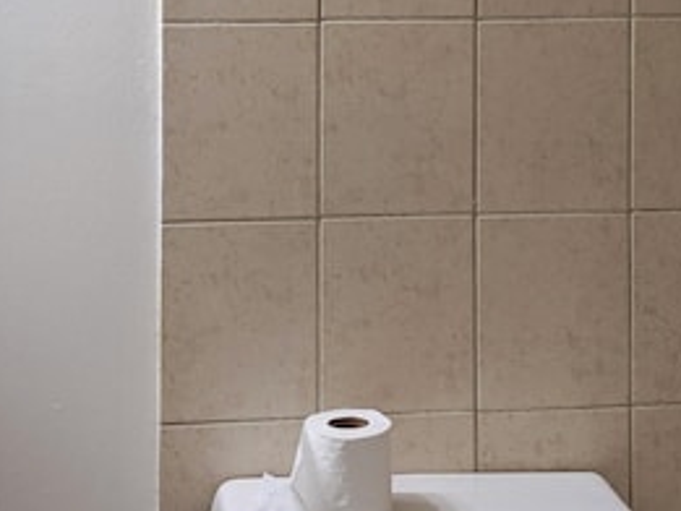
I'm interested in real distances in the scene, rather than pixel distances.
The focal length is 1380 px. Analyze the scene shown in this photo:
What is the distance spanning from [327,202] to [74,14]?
1.22ft

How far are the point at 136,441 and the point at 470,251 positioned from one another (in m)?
0.46

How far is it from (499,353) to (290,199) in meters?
0.31

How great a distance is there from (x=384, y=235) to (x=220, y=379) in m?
0.26

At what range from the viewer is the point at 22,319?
5.36 feet

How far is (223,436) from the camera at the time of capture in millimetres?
1638

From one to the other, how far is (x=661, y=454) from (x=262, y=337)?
0.51 meters

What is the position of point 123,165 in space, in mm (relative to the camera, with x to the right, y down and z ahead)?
(-258, -107, 1628)

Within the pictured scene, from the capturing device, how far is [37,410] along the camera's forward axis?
165cm

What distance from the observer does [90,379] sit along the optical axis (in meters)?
1.65

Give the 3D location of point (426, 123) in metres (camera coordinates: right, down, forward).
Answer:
(0.10, -0.16, 1.63)

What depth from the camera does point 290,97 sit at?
1602 millimetres

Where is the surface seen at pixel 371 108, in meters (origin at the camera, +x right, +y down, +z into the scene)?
(0.04, -0.17, 1.62)

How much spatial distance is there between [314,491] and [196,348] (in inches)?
9.8

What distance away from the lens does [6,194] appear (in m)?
1.61

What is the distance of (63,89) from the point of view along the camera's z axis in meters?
1.61

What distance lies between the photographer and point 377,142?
162 cm

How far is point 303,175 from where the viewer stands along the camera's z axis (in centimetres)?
162
